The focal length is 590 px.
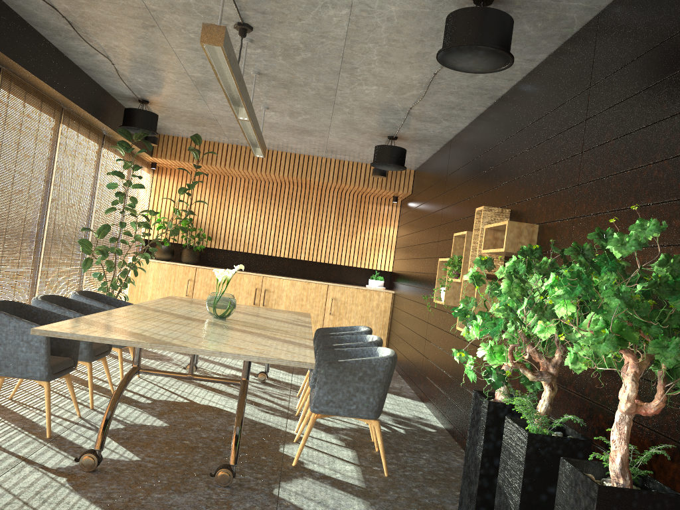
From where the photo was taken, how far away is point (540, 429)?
2.91 m

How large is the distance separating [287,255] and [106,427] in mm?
7690

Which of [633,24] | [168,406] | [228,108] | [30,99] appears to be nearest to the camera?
[633,24]

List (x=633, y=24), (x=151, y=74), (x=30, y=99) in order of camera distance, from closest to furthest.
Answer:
(x=633, y=24) < (x=30, y=99) < (x=151, y=74)

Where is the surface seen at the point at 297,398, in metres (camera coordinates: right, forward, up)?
(-0.50, 6.83, -1.67)

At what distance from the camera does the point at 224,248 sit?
37.7 feet

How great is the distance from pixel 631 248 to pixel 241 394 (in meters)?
2.95

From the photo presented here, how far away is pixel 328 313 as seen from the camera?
11.0m

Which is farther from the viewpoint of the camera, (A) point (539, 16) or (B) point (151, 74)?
(B) point (151, 74)

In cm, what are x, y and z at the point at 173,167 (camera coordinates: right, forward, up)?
(-318, 1127, 167)

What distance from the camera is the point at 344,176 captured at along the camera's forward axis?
1052 cm

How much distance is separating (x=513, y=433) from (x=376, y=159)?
5598 mm

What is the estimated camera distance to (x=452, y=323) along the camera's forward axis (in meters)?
6.62

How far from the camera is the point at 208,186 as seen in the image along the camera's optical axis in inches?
453

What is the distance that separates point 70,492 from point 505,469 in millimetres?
2565

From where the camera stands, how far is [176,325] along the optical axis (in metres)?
4.77

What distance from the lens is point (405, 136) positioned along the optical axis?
26.7 feet

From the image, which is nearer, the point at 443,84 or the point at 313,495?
the point at 313,495

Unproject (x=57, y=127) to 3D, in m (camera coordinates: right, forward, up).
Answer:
(-3.39, 7.06, 1.53)

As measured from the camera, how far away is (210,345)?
3.98 m

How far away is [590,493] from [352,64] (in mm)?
4389

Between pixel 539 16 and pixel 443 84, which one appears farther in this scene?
pixel 443 84

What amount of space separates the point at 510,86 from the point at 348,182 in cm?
513
